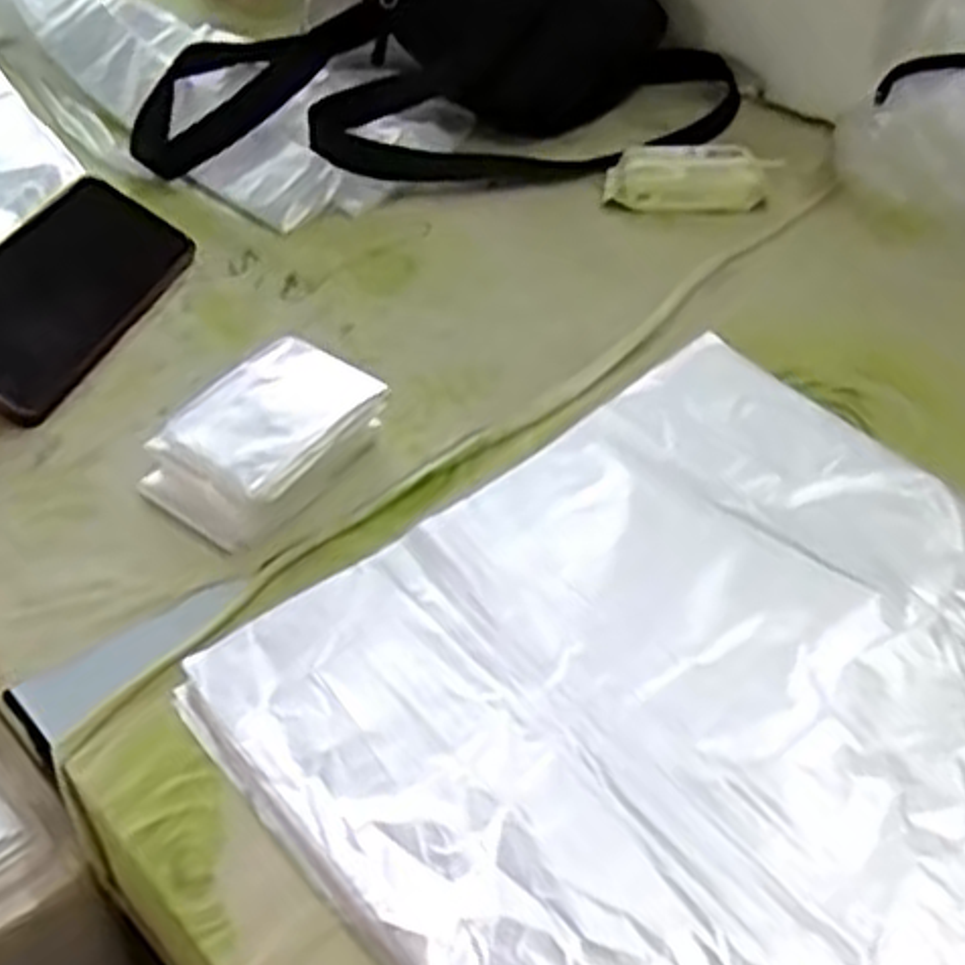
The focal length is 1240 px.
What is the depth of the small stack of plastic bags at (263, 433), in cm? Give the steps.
Edges: (178, 521), (342, 359)
Actual size ≈ 10.4 cm
Apparent size = √((342 - 178)² + (521 - 359)²) = 231 px
Distance = focal length × actual size / apparent size = 1240 × 10.4 / 231 = 55.8 cm
